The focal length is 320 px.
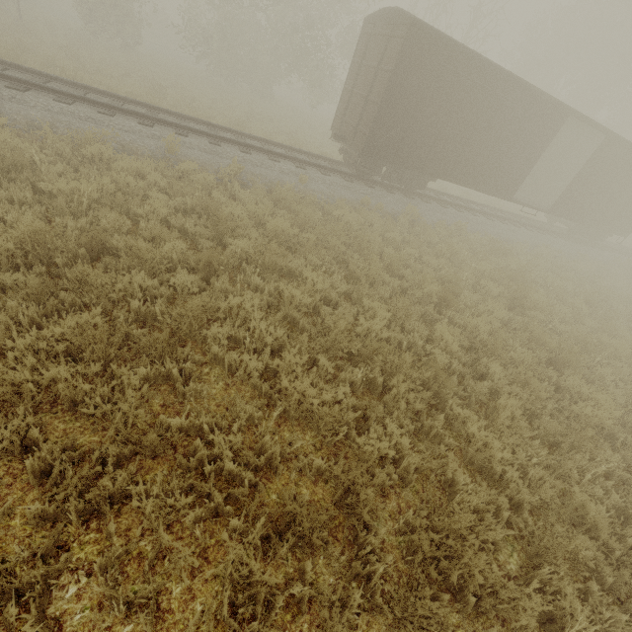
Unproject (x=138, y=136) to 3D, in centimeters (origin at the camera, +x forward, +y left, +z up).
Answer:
(892, 500, 506)

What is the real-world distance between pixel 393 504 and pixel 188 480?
2.31 m

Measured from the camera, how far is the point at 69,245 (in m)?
4.65

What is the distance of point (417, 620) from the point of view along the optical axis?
8.93 feet

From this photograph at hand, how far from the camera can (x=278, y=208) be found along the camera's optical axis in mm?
8945

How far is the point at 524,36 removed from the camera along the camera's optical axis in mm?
30781

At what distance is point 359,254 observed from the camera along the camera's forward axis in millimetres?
8445

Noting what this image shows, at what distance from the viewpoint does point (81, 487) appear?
2.65 meters

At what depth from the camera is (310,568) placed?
9.17 ft

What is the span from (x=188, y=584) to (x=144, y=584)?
46 cm

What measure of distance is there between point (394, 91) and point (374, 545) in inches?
462

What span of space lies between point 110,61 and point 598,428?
25.4 metres

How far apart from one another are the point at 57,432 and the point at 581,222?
22209 millimetres

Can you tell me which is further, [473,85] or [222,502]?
[473,85]

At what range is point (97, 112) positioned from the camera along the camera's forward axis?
8852 mm

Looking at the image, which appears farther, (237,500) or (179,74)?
(179,74)

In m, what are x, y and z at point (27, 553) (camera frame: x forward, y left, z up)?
(2.35, 2.15, -1.77)

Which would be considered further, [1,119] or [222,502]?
[1,119]

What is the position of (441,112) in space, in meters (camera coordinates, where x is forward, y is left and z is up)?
(10.80, -4.30, 6.97)

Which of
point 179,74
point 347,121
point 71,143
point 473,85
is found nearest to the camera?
point 71,143

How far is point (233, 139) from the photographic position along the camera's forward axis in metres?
10.6

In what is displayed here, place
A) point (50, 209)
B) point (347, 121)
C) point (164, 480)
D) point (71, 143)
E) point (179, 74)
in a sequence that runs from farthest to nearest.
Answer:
1. point (179, 74)
2. point (347, 121)
3. point (71, 143)
4. point (50, 209)
5. point (164, 480)

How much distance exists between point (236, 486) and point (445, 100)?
12681 millimetres
